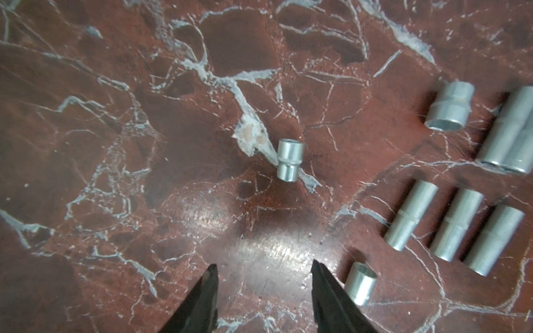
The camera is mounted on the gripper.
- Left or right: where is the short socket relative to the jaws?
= right
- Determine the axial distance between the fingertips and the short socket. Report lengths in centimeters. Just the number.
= 3.9
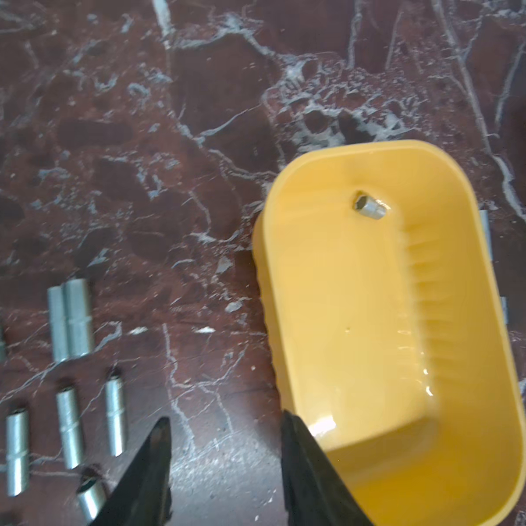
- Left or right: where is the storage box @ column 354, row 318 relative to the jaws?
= right
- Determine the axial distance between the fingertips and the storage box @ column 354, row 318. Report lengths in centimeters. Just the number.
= 14.1
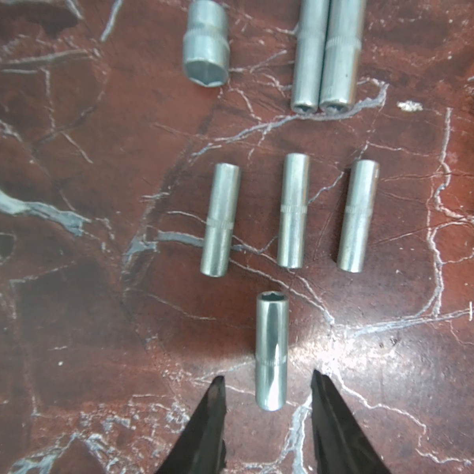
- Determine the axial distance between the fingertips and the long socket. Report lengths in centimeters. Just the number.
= 2.1
